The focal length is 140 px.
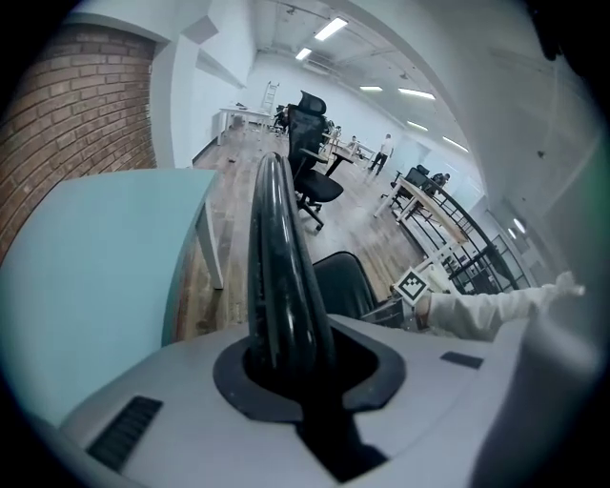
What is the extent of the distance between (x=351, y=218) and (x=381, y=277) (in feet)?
3.201

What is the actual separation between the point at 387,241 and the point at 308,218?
126.1 centimetres

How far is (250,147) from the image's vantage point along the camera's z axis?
2877mm

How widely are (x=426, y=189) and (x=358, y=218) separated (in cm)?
164.9

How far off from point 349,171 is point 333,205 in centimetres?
257.8

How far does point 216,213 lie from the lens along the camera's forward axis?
4.273 ft

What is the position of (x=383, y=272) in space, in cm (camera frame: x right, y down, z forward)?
(90.9, 33.6, 151.3)

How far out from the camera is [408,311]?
29.4cm

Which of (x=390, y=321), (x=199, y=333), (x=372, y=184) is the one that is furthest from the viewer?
(x=372, y=184)

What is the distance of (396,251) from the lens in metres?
1.899

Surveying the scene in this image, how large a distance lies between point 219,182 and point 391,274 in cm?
243.2

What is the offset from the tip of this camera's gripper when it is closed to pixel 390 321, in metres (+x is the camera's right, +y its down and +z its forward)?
(0.222, 0.158, 0.214)

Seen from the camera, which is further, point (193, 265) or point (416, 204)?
point (416, 204)

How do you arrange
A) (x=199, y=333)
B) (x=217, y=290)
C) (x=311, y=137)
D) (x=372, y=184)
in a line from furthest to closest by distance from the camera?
(x=372, y=184)
(x=311, y=137)
(x=217, y=290)
(x=199, y=333)

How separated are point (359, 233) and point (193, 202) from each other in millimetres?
1886

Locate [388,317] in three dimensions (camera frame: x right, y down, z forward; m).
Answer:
(0.226, 0.202, 0.329)

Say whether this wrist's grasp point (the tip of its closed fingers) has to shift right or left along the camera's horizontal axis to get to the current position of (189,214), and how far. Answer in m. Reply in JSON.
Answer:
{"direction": "left", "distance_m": 0.246}

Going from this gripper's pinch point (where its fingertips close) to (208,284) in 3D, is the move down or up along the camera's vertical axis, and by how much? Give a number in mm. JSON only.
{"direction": "down", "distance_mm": 250}

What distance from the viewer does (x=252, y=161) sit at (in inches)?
92.41

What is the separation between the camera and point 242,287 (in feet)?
3.232

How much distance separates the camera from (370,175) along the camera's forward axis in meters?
4.541

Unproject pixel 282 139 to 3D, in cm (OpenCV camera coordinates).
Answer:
(-73.0, -346.7, 418.5)

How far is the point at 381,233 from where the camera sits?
2.064 meters

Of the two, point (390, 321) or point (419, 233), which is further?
point (419, 233)

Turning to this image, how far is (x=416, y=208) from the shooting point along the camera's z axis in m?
2.415

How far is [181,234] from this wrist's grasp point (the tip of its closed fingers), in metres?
0.263

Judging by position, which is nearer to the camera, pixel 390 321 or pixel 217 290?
pixel 390 321
